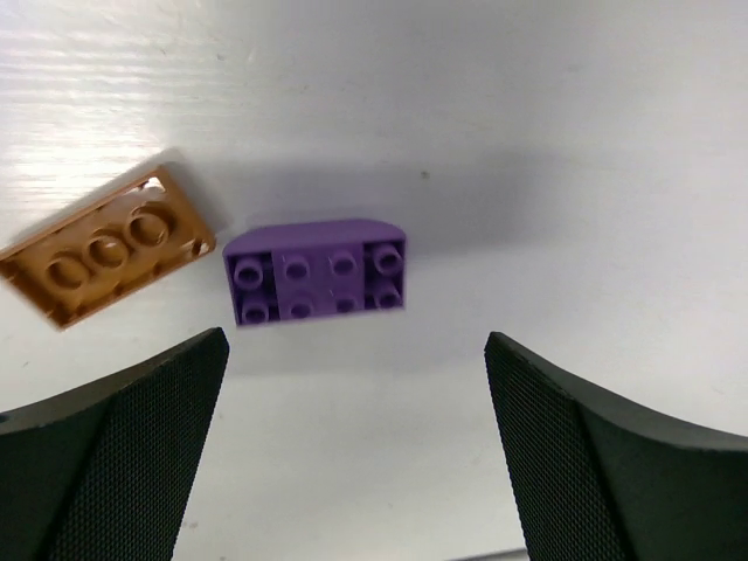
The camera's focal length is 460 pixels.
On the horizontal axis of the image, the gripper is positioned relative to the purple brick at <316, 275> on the right.
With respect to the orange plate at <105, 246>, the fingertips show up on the right side of the frame.
